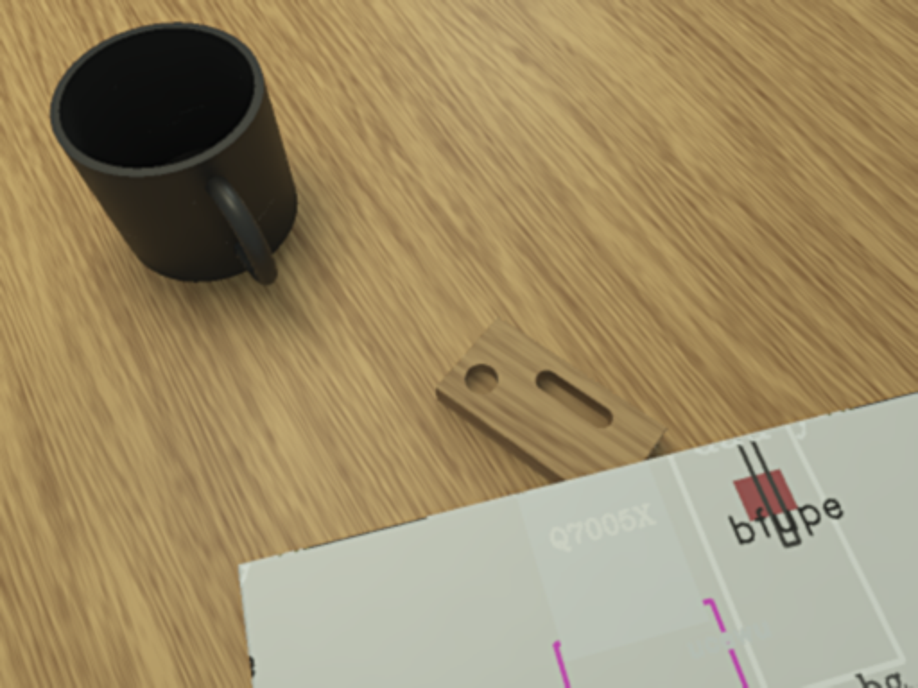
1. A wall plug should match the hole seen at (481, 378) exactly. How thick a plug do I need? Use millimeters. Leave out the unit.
15
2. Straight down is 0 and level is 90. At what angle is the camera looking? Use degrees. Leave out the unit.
28
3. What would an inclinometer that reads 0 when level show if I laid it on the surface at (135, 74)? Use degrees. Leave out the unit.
90
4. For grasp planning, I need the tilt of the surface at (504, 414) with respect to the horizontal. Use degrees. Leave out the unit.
0
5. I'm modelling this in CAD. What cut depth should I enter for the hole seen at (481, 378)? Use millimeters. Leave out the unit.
8
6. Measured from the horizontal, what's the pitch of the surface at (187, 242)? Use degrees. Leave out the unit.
89
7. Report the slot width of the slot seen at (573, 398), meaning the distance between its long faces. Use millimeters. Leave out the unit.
11
